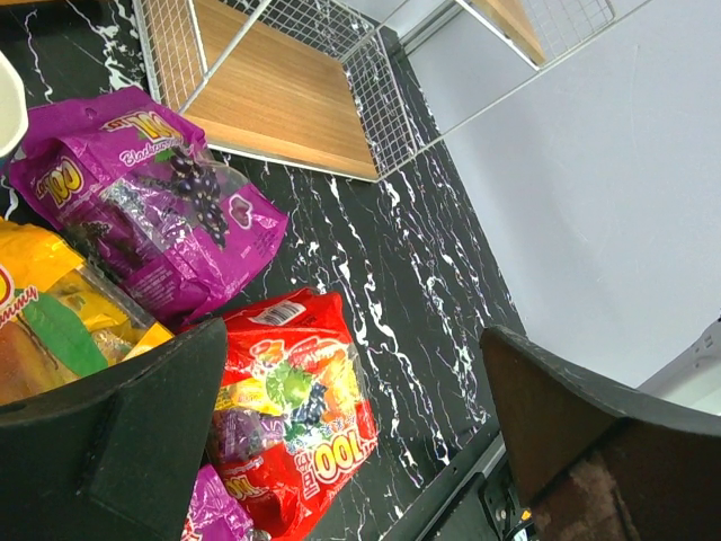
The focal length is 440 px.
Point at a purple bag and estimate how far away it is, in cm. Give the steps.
Pixel: (116, 169)
Opposite edges: (48, 105), (242, 287)
Apparent span = √((242 - 48)² + (287 - 105)²) = 266 px
True span ≈ 16.7 cm
Distance from the camera = focal length · true span / apparent span = 440 · 16.7 / 266 = 27.6 cm
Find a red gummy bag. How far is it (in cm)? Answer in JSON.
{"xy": [294, 427], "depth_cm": 31.6}
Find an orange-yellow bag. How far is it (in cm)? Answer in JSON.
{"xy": [69, 324], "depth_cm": 22.0}
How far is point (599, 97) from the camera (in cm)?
73.1
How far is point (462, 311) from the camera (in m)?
0.665
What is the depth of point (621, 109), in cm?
71.6
